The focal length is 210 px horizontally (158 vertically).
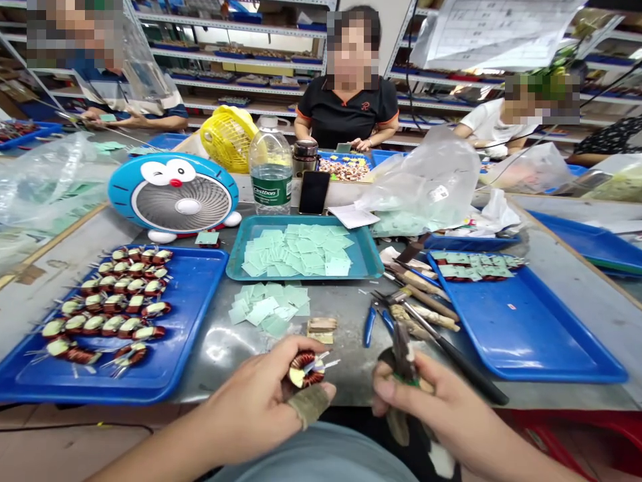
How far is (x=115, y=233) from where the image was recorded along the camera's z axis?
1.411ft

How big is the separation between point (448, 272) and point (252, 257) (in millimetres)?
449

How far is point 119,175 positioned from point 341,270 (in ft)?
1.597

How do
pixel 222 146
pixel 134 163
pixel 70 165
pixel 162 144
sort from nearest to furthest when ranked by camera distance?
pixel 134 163, pixel 70 165, pixel 222 146, pixel 162 144

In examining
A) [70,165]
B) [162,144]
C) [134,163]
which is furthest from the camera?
[162,144]

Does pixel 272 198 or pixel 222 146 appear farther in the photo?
pixel 222 146

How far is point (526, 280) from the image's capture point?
0.573m

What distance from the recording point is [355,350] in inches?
15.27

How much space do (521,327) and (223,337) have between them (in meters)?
0.599

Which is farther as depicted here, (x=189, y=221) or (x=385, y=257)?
(x=385, y=257)

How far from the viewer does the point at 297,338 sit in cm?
23.1

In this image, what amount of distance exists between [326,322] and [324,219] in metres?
0.352

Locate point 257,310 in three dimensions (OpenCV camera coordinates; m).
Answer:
(-0.121, 0.175, 0.393)

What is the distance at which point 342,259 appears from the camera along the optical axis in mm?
506

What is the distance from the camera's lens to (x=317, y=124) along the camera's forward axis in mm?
1070

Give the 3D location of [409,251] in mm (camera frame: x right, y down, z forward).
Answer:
(206, 34, 518)

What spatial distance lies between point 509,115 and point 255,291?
141.8 centimetres

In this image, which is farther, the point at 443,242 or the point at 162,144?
the point at 162,144

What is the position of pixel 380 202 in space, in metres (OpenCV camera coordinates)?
(0.133, -0.118, 0.494)

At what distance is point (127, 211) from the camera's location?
381mm

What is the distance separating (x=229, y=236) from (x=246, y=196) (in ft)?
0.636

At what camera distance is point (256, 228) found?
0.569 metres

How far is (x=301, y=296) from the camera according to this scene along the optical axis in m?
0.441
